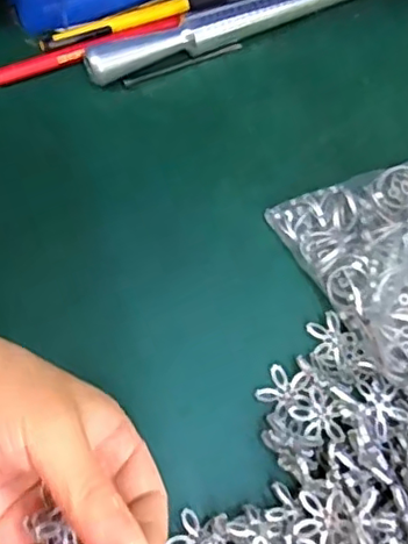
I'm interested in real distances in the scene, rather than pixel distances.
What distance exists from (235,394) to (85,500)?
0.112 metres

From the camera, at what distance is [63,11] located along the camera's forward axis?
36.6 cm

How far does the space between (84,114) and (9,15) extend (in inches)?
2.92

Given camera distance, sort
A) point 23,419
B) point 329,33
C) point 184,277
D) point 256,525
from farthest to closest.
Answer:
point 329,33 → point 184,277 → point 256,525 → point 23,419

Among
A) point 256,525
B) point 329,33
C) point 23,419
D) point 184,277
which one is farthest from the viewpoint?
point 329,33

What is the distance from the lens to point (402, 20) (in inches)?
15.84

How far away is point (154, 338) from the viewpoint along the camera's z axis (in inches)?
13.19

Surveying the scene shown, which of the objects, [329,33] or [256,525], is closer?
[256,525]

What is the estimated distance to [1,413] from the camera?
0.772ft

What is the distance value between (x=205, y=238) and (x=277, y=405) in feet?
0.296

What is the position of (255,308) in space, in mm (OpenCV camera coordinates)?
(25, 17, 339)

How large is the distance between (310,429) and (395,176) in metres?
0.126

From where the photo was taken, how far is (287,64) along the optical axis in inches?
15.01

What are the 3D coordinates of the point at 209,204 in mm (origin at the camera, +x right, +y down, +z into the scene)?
(2, -37, 353)

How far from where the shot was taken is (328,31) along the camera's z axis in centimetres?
39.1

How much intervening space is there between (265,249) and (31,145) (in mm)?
138

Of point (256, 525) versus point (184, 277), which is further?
point (184, 277)

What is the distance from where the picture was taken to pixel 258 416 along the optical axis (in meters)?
0.322

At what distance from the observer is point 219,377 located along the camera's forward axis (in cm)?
32.9

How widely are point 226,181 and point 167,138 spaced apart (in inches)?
1.60

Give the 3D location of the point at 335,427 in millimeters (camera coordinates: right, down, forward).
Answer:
(59, 69, 317)

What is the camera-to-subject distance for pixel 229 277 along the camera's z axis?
1.129 feet
